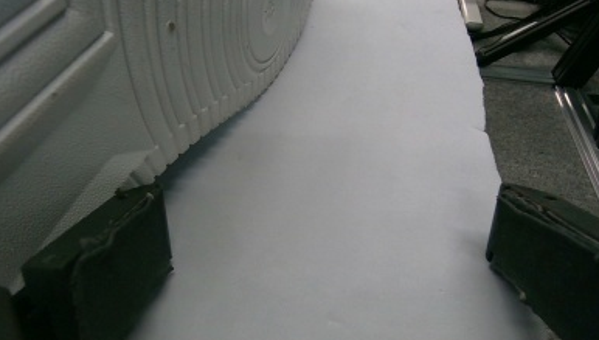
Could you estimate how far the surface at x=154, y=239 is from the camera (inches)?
2.9
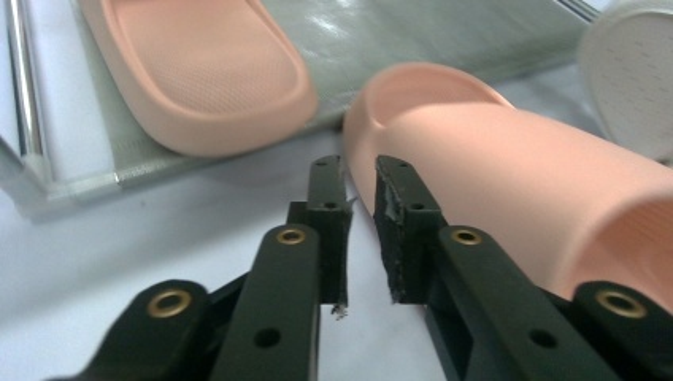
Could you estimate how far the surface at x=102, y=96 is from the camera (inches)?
7.3
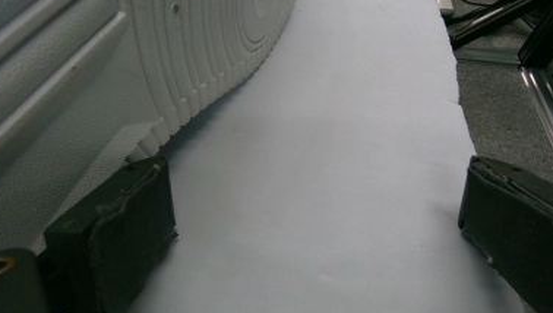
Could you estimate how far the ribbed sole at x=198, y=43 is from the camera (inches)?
3.9
